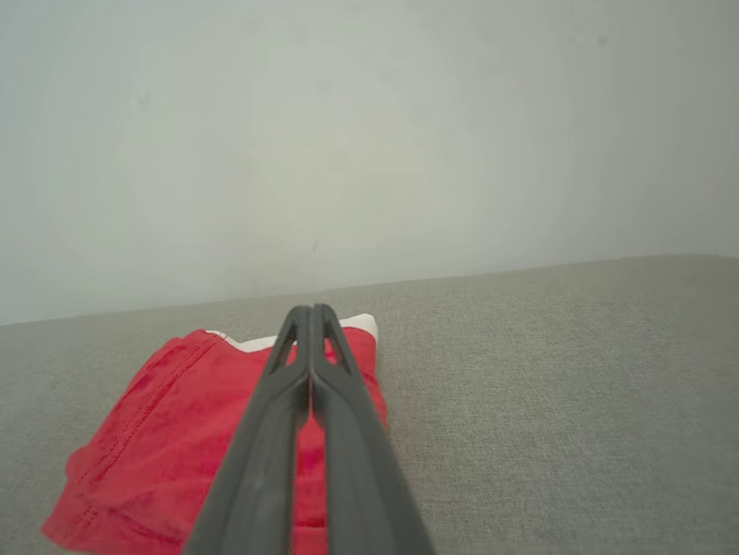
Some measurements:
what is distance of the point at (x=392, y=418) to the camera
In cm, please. 23.6 cm
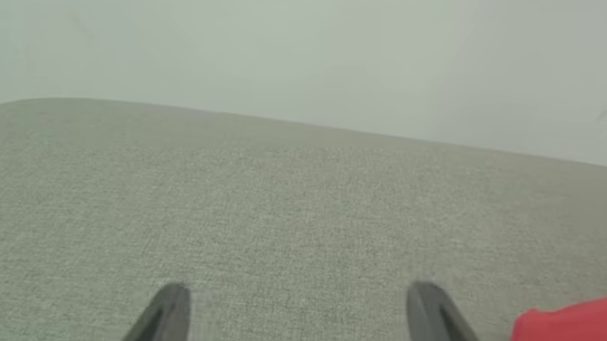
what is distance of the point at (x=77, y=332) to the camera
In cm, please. 21.3 cm
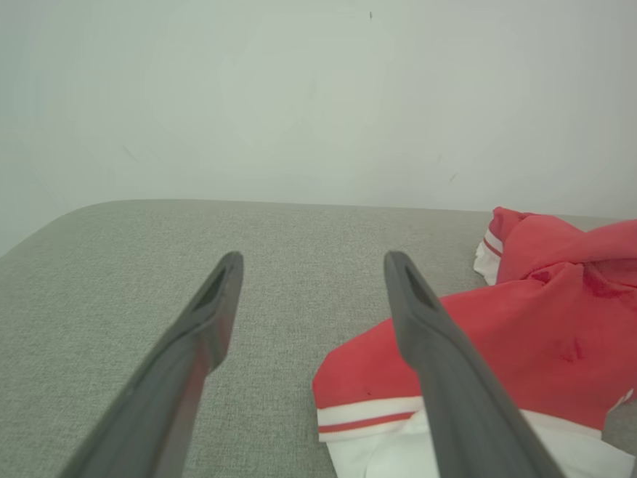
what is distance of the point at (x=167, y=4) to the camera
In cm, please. 51.3 cm
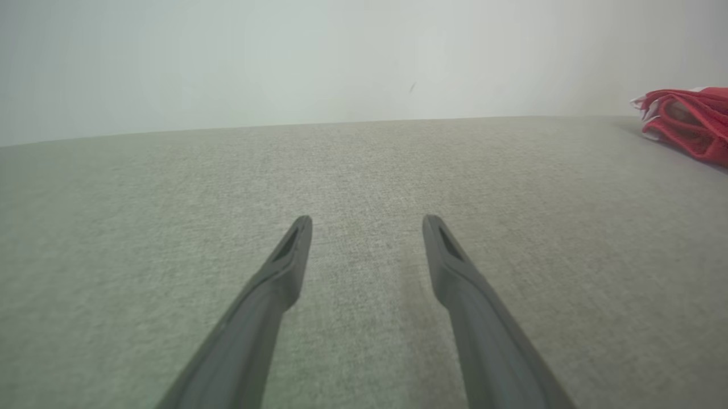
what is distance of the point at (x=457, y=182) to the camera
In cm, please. 18.1 cm
